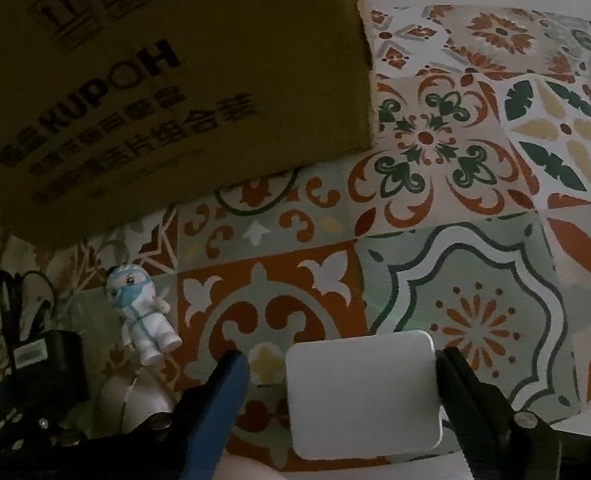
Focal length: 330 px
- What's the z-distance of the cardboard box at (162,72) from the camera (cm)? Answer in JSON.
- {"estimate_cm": 9.4}
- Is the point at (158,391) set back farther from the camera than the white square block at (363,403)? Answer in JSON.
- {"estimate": true}
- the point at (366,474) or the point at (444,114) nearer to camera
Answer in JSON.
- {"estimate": "point at (366,474)"}
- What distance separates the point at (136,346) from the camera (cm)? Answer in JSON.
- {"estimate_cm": 14.1}
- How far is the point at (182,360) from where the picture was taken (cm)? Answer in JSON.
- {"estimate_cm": 15.0}
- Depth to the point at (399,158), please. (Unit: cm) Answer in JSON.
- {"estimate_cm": 15.7}
